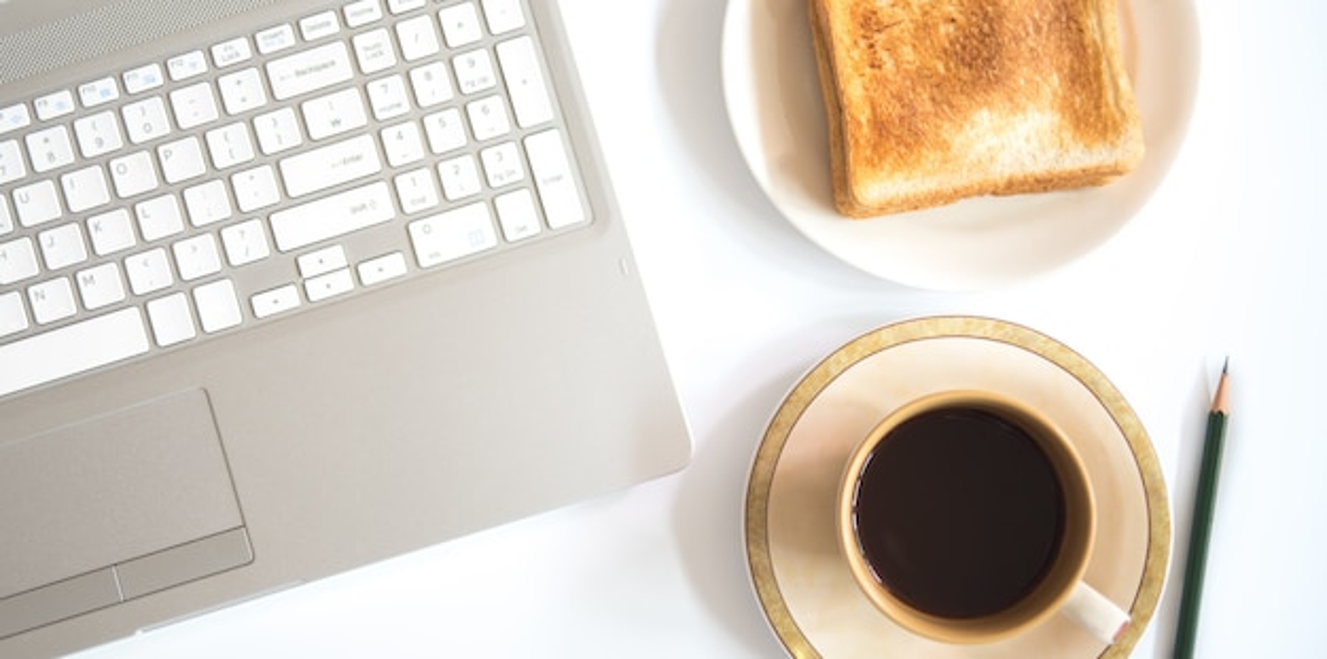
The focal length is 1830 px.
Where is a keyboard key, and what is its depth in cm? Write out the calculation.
Pixel: (331, 217)
Edge pixels: (272, 234), (391, 198)
Size in pixels = √((391 − 272)² + (234 − 198)²) = 124 px
Real size ≈ 4.4 cm
Depth = focal length × real size / size in pixels = 1830 × 4.4 / 124 = 64.9 cm
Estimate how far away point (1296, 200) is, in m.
0.707
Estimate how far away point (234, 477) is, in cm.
65.0
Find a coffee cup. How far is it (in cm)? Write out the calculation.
Pixel: (971, 520)
Edge pixels: (857, 446), (1126, 624)
Size in pixels = √((1126 − 857)² + (624 − 446)²) = 323 px
Real size ≈ 11.7 cm
Depth = focal length × real size / size in pixels = 1830 × 11.7 / 323 = 66.3 cm
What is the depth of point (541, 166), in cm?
64.2
